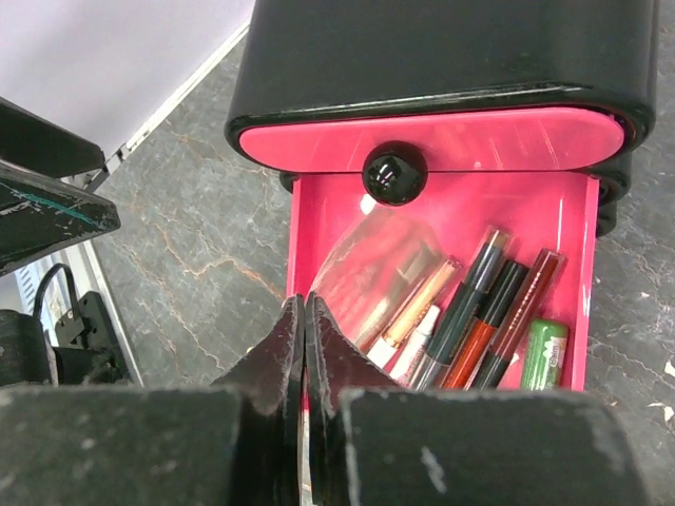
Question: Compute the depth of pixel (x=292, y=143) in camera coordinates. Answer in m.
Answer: 0.233 m

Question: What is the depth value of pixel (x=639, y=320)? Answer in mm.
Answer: 293 mm

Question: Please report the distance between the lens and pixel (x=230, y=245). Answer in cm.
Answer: 44.1 cm

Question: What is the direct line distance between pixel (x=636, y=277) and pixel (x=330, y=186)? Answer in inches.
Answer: 8.1 in

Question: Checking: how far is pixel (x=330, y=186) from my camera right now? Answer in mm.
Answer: 313 mm

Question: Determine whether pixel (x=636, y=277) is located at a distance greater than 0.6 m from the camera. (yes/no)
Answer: No

